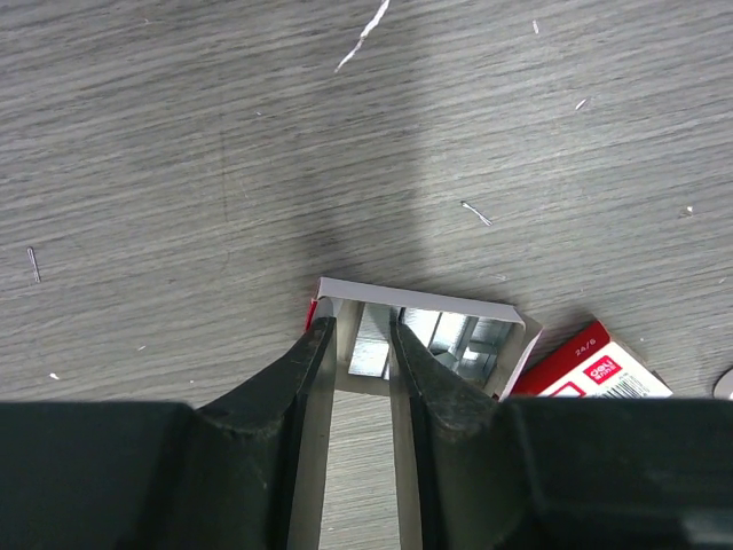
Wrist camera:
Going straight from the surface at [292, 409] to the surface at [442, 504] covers 2.9 cm.
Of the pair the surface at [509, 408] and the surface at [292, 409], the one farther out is the surface at [292, 409].
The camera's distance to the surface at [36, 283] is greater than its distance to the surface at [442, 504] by 8.0 cm.
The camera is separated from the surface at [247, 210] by 13.3 cm.
